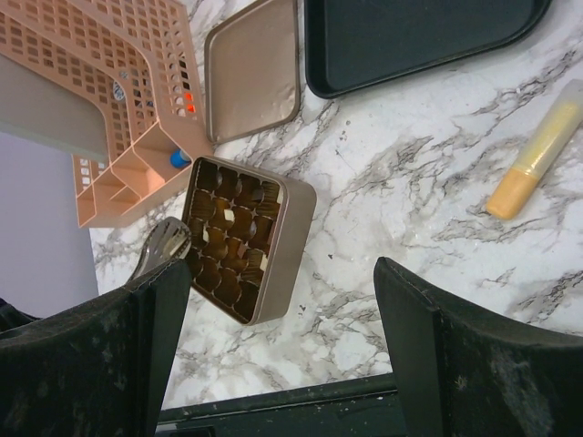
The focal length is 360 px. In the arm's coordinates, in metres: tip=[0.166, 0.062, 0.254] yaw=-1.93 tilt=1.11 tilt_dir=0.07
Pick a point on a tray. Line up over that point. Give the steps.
Tray: pixel (363, 43)
Spot straight below the gripper: (456, 255)
Error right in the image: about -0.086 m
Error up in the image: about 0.239 m
Image right, in the arm's axes = (cos(yaw), sin(yaw)) = (cos(-1.93), sin(-1.93)) = (-0.352, -0.936)
Image up, in the arm's axes = (-sin(yaw), cos(yaw)) = (0.936, -0.352)
Move = error right * image right + error up * image up = -0.086 * (-0.352, -0.936) + 0.239 * (0.936, -0.352) = (0.254, -0.004) m
Goal = tip + move = (0.166, 0.062) + (0.254, -0.004) = (0.420, 0.058) m
Distance to move = sqrt(0.254^2 + (-0.004)^2) = 0.254 m
Lined up before the move (within 0.02 m)? 0.254 >= 0.02, so no
